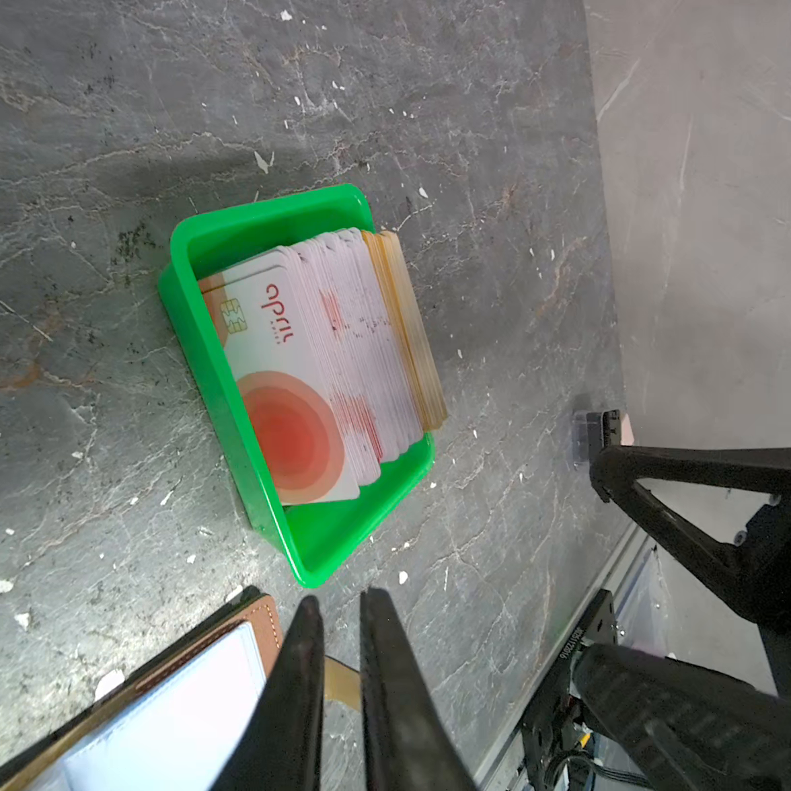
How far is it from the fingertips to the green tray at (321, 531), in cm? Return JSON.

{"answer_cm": 9.6}

